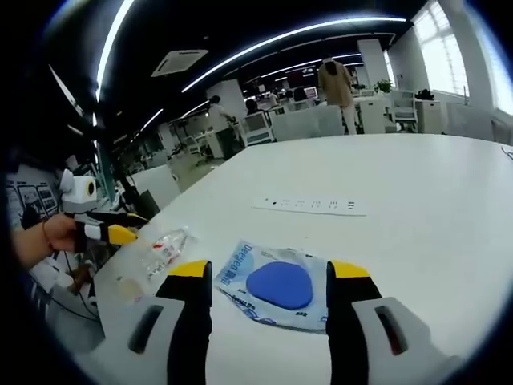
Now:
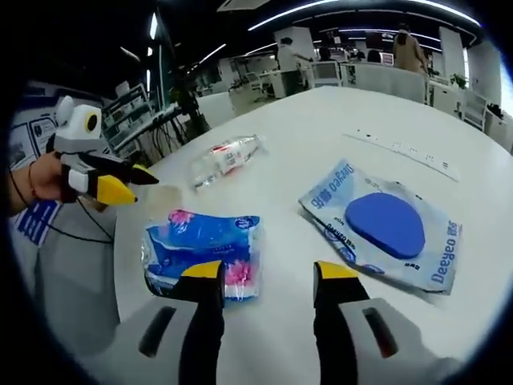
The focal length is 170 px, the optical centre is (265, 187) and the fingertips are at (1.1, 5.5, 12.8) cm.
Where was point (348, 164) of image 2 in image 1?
[246, 244]
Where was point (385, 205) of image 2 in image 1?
[278, 271]
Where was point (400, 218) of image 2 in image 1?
[291, 279]
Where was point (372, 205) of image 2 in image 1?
[267, 274]
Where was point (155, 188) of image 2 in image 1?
[121, 282]
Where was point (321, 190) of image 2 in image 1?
[226, 272]
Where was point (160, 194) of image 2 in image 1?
[126, 286]
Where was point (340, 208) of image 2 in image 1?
[242, 282]
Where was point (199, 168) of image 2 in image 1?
[147, 262]
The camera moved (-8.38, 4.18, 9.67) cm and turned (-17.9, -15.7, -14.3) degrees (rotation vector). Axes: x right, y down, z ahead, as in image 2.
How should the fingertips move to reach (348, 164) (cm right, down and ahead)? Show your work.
In image 1: (246, 244)
Lens distortion: too large to triangulate
Depth by eye ≈ 22.8 cm
Right of the camera ≈ 12.2 cm
Down from the camera ≈ -3.3 cm
From the fingertips = (right, down, depth) − fingertips = (12.2, -3.3, 22.8) − (1.1, 5.5, 12.8) = (11.1, -8.8, 10.0) cm
Would closing now pinch that exact spot? no
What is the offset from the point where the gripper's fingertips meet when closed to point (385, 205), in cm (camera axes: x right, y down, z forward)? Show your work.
In image 1: (278, 271)
Lens distortion: too large to triangulate
Depth by eye ≈ 17.0 cm
Right of the camera ≈ 14.7 cm
Down from the camera ≈ 2.3 cm
From the fingertips = (right, down, depth) − fingertips = (14.7, 2.3, 17.0) − (1.1, 5.5, 12.8) = (13.6, -3.2, 4.2) cm
Would closing now pinch that exact spot? no
